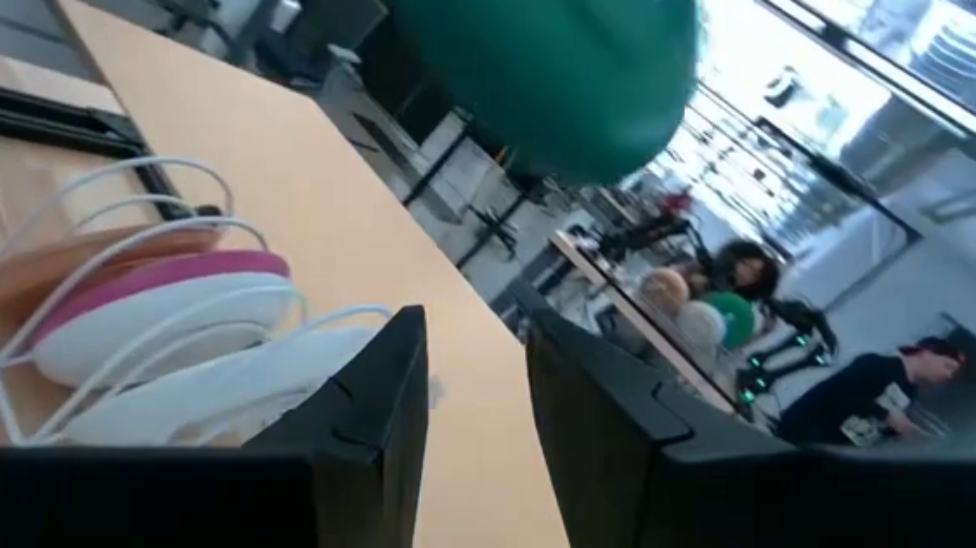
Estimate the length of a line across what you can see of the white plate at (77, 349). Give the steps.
Real size: about 18.1 cm
Opposite edges: (41, 369), (291, 288)
Size in pixels = sqrt((291 - 41)^2 + (369 - 288)^2) = 263 px
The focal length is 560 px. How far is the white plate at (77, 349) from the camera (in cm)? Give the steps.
Depth = focal length * real size / size in pixels = 560 * 18.1 / 263 = 38.5 cm
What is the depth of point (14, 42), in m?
2.333
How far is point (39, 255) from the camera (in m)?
0.387
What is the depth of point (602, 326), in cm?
279.8
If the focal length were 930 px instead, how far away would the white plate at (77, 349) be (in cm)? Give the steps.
Depth = focal length * real size / size in pixels = 930 * 18.1 / 263 = 64.0 cm
